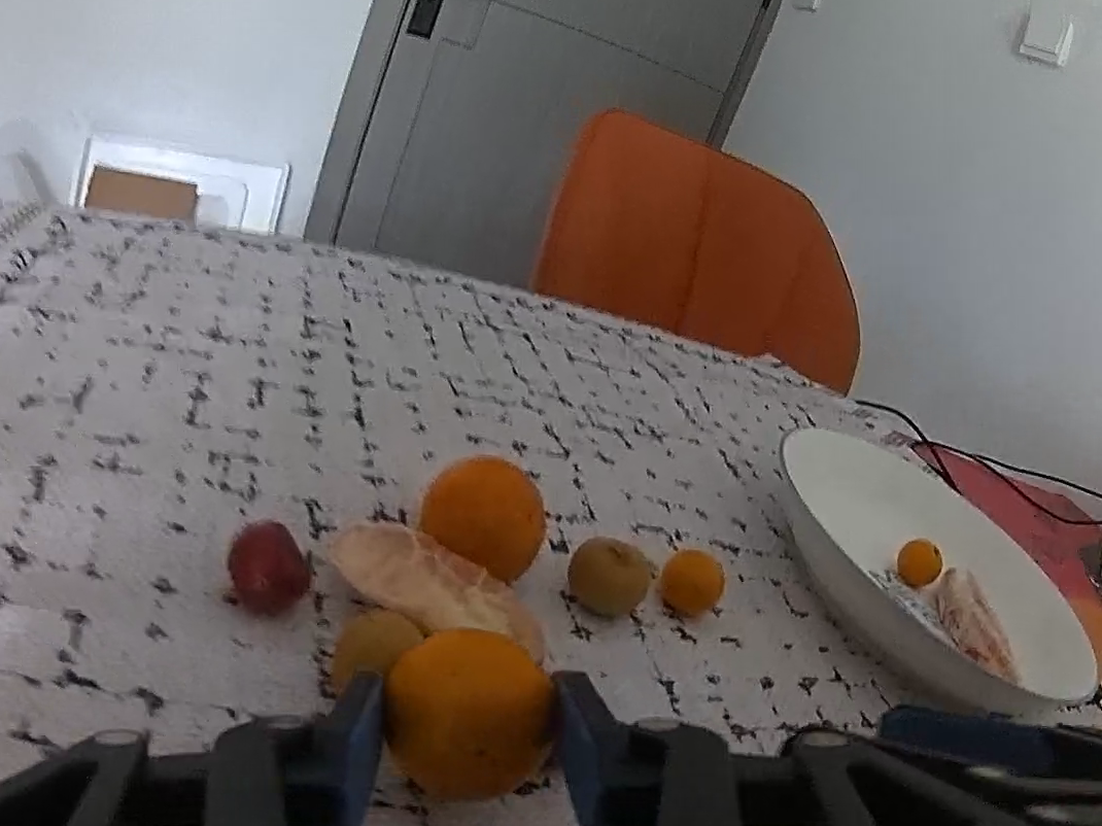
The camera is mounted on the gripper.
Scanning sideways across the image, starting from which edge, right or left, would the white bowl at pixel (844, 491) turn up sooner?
Right.
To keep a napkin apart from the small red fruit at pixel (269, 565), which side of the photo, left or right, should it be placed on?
Right.
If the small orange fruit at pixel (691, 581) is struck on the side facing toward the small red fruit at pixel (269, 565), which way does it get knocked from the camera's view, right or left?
Right.
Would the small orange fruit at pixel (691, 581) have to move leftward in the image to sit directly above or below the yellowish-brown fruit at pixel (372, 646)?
Yes.
